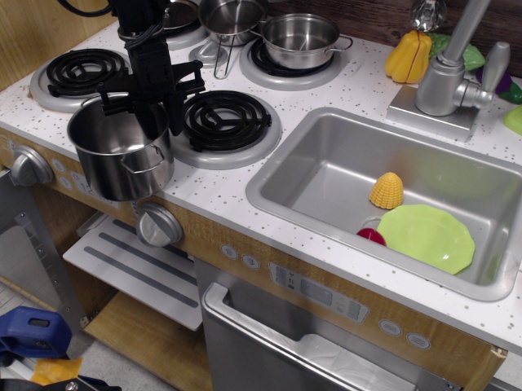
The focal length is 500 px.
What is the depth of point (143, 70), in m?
0.43
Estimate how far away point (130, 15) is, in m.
0.42
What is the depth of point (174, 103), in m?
0.48
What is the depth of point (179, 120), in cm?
49.5
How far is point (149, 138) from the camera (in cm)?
49.2
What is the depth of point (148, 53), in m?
0.42
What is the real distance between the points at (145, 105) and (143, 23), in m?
0.08
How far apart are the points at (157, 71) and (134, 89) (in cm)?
3.1
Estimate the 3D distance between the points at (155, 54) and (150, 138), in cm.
9.8
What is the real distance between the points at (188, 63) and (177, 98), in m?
0.04
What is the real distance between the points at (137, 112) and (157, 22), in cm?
8.5
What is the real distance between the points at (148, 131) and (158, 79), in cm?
6.8
